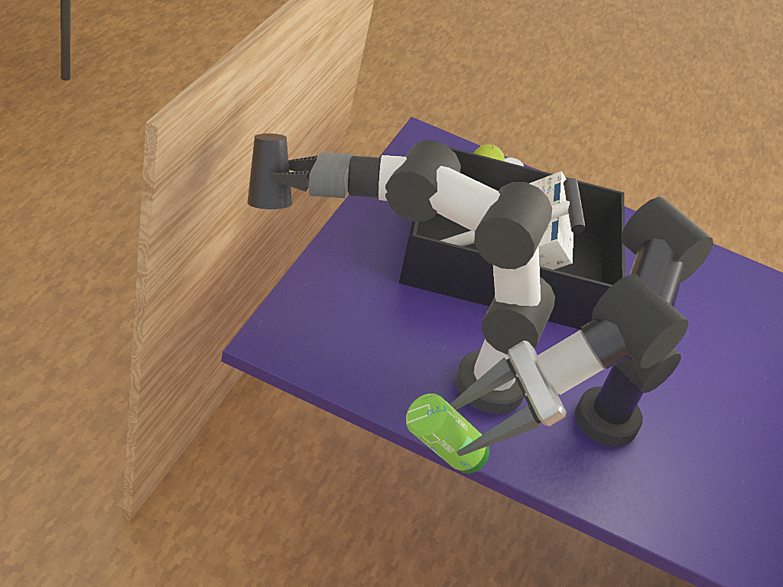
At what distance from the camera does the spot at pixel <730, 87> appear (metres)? 4.12 meters.
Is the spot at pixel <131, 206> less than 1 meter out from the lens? No.
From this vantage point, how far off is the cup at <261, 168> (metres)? 1.77 meters.
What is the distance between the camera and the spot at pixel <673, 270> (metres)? 1.48 meters.
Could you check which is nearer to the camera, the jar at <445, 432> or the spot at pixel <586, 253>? The jar at <445, 432>.
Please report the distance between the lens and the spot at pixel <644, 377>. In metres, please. 1.74 meters.
